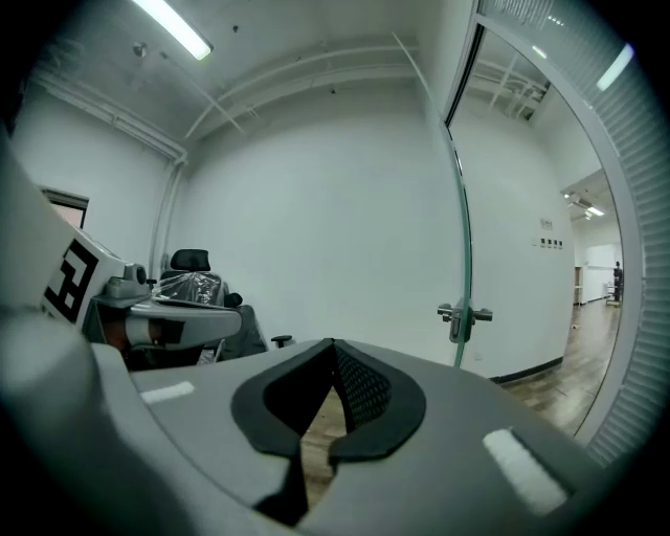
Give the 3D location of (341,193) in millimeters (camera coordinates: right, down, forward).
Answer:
(53, -587, 1221)

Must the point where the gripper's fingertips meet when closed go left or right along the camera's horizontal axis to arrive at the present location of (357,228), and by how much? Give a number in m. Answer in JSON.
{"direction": "right", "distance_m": 0.176}

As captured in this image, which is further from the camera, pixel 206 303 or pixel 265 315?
pixel 265 315

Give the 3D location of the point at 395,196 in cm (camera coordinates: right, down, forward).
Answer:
(45.9, -52.9, 111.5)

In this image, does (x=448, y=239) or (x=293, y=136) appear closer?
(x=448, y=239)

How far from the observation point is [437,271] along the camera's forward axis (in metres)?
1.01

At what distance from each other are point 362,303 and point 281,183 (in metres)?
1.30

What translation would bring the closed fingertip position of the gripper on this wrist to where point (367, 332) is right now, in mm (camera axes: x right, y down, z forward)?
(253, 453, 1018)

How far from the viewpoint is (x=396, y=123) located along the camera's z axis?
1129mm

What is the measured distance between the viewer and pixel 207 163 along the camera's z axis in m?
1.71

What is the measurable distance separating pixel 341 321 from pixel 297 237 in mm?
774

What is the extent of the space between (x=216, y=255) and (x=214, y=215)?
512 mm

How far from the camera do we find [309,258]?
4.141 ft

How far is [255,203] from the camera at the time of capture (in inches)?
56.09

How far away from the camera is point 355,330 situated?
1.15 metres

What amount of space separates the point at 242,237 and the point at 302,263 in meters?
0.73

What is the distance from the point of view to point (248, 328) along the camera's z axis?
4.118ft

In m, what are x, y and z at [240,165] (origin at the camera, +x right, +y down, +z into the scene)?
(-1.124, -1.176, 1.527)

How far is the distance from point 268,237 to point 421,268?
1.29 meters

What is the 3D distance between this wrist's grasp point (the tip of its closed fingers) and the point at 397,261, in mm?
1088

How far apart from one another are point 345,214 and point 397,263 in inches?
21.32

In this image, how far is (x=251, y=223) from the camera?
1423 mm

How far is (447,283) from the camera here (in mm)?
977

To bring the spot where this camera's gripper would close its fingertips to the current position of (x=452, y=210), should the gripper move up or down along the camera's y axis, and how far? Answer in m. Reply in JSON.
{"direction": "up", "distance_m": 0.451}
